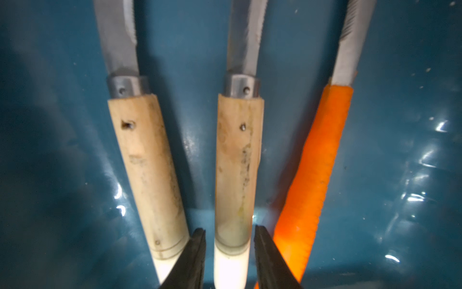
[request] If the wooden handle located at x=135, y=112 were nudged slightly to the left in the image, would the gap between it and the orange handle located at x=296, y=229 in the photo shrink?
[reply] no
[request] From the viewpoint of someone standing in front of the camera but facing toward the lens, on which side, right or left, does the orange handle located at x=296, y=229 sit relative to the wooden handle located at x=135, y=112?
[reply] left
